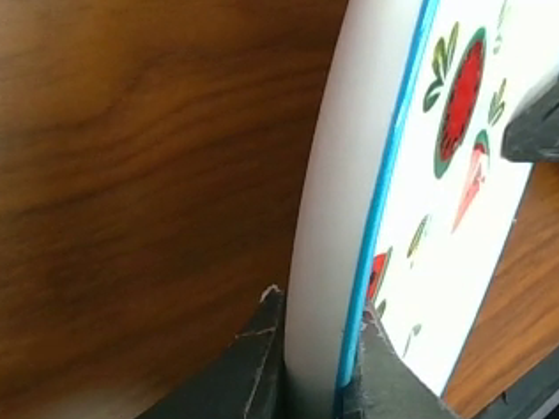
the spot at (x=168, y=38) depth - 18.4 cm
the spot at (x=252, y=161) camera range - 20.2 cm
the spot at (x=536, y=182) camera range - 29.4 cm
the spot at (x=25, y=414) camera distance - 16.8 cm
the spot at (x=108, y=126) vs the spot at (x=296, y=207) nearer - The spot at (x=108, y=126)
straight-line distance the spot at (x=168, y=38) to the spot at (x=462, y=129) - 8.5 cm
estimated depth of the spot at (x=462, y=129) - 19.5 cm
